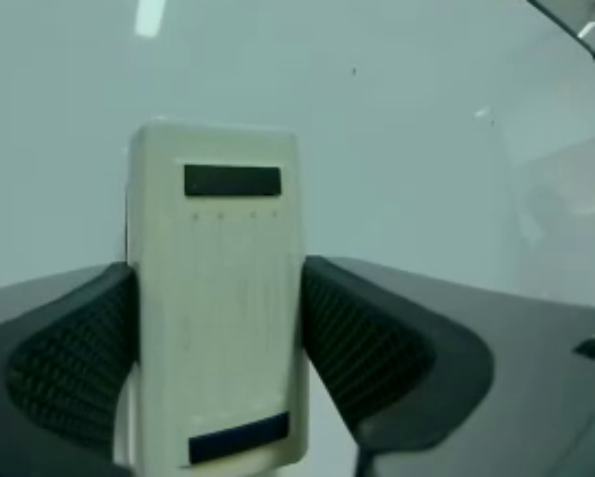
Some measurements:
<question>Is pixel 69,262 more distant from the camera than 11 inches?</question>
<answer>no</answer>
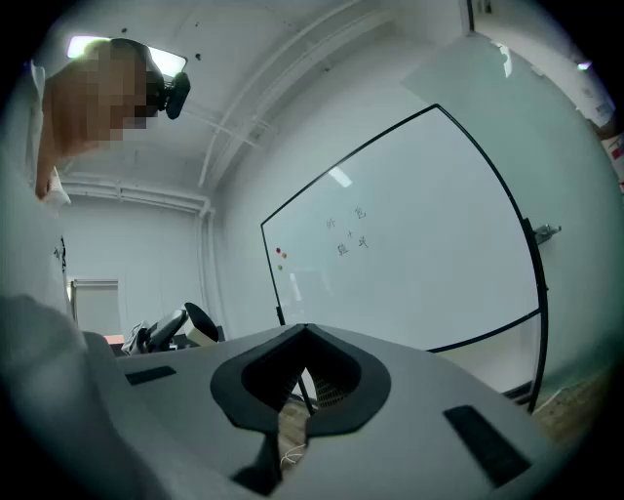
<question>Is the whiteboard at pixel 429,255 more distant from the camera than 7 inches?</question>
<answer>yes</answer>
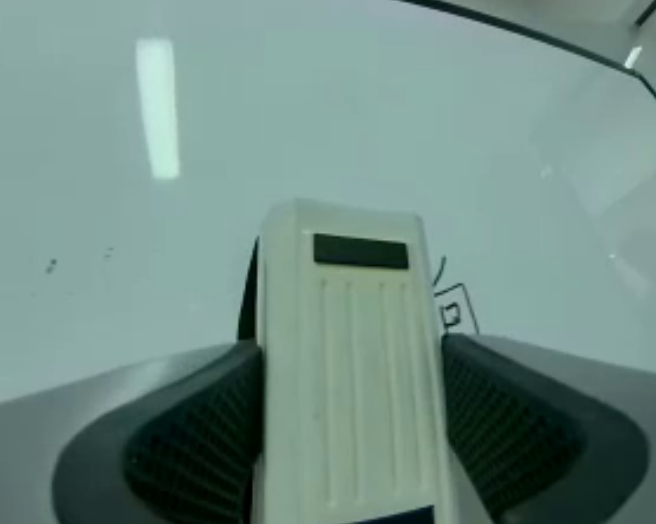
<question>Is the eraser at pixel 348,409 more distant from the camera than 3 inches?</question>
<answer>yes</answer>
